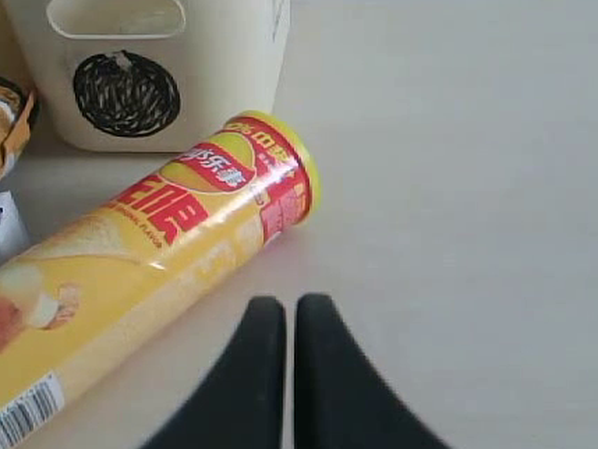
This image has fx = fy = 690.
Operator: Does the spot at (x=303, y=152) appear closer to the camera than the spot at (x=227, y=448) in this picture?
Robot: no
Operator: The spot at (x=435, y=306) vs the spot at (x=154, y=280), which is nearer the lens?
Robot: the spot at (x=154, y=280)
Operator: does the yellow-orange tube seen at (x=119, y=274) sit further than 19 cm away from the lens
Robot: yes
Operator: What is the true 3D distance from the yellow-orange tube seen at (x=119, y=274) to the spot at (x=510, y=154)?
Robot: about 26.7 cm
